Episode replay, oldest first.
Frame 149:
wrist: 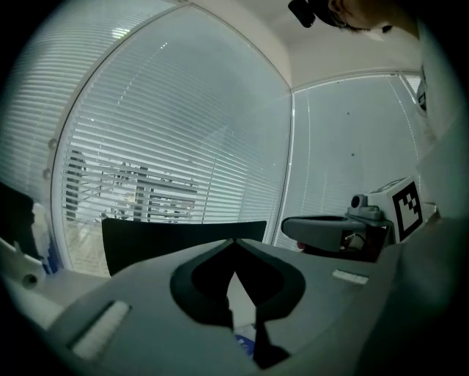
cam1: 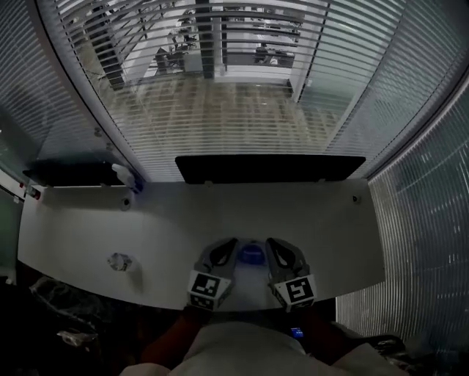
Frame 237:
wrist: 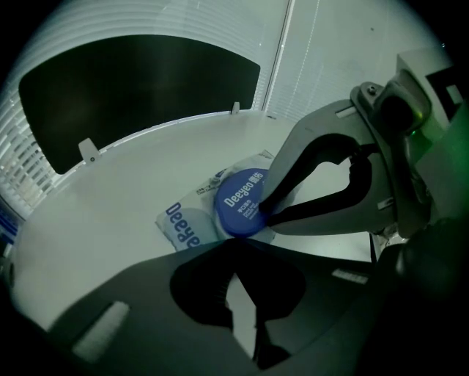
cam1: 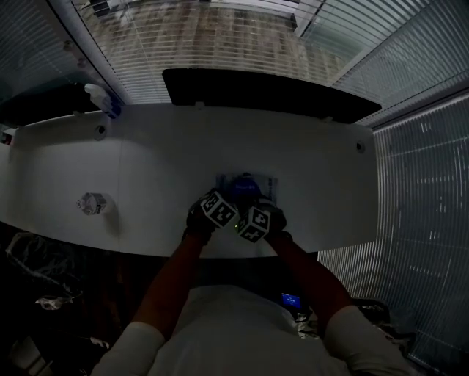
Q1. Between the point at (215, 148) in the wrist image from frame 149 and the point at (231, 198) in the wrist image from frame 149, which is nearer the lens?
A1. The point at (215, 148) in the wrist image from frame 149.

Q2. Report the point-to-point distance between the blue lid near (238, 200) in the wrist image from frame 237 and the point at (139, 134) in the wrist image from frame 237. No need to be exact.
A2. 0.33 metres.

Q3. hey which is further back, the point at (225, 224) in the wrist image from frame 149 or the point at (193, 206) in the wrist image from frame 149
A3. The point at (225, 224) in the wrist image from frame 149.

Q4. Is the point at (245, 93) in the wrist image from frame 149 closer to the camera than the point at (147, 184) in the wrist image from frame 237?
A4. No.

